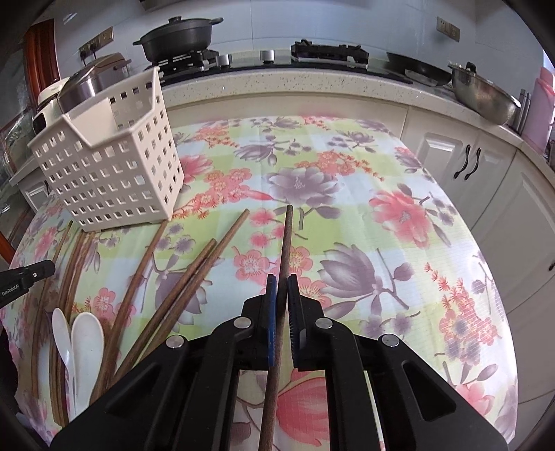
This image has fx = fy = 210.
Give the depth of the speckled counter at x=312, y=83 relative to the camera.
32.1 centimetres

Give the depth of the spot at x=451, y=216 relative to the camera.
20.2 centimetres

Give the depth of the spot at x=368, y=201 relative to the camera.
21.8 centimetres

